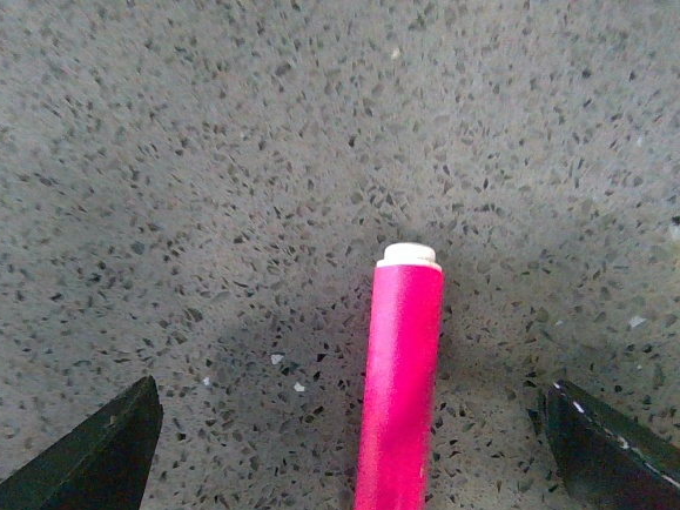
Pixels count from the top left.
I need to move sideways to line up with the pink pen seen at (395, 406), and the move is 1 centimetre to the right.
